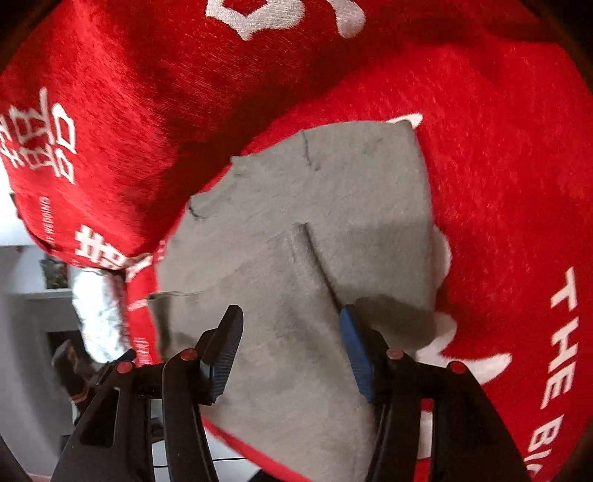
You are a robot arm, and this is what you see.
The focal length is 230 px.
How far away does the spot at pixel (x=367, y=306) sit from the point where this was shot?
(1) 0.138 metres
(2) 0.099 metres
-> 1
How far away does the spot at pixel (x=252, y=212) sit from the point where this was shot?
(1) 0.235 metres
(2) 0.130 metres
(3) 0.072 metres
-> 1
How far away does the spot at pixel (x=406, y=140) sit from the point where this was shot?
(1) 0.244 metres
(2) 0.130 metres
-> 2
